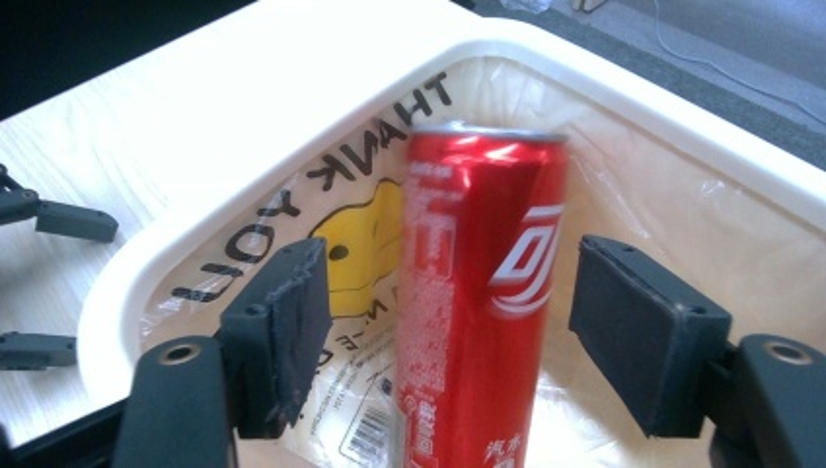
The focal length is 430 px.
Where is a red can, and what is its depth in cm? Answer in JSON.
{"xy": [486, 172], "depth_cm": 12.5}
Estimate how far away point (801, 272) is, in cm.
11.7
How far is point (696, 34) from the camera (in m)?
1.442
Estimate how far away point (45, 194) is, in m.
0.310
